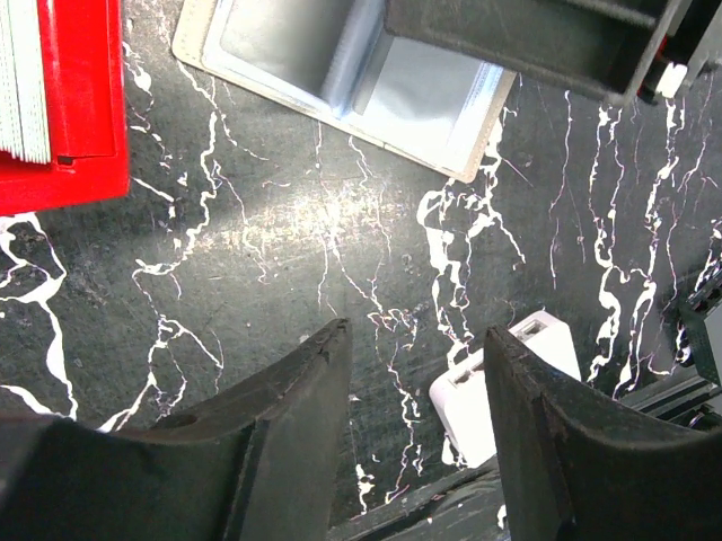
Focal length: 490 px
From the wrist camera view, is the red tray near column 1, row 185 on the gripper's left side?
Yes.

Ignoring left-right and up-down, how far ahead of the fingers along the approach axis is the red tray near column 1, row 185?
Around 2.4cm.

